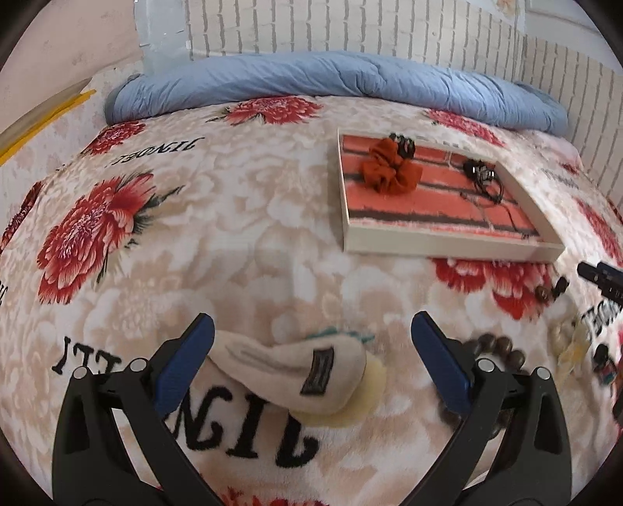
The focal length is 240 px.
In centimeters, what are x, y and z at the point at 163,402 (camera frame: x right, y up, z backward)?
(-4.9, -5.1, -5.6)

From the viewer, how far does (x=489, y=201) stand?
11.51 inches

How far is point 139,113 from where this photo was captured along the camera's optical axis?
598 mm

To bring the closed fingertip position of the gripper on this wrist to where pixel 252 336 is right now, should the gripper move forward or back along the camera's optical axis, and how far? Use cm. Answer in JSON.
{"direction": "forward", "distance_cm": 3.5}

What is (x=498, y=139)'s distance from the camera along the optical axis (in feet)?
1.747

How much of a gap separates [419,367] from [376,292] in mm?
73

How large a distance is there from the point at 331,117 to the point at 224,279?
0.455 meters

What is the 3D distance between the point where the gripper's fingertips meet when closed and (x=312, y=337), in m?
0.048

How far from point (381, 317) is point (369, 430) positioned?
0.089m

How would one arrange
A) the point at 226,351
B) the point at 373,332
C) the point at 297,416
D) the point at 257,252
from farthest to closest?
1. the point at 257,252
2. the point at 373,332
3. the point at 226,351
4. the point at 297,416

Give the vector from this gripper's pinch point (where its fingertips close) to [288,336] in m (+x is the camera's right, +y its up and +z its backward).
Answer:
(-0.017, -0.030, -0.037)

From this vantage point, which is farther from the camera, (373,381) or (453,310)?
(453,310)

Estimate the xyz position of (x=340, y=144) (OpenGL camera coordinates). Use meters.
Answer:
(0.048, 0.168, -0.364)

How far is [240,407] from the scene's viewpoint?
5.05 inches

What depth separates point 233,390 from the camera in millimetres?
136

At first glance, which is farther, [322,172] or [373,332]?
[322,172]

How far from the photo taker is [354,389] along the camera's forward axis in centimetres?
11.0

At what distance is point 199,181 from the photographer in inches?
11.97

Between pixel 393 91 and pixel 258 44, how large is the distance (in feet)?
2.234

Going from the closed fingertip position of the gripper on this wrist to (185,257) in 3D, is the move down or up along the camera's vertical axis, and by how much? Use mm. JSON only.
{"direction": "up", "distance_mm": 25}

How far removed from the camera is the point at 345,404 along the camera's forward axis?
0.106 metres

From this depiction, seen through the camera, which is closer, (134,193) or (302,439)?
(302,439)

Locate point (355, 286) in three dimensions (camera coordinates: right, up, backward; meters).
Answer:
(0.037, -0.032, -0.198)

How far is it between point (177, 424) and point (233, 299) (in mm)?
112

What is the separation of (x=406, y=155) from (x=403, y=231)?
0.185 meters

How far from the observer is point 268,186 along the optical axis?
28.8 centimetres

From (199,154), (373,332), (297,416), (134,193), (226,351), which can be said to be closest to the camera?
(297,416)
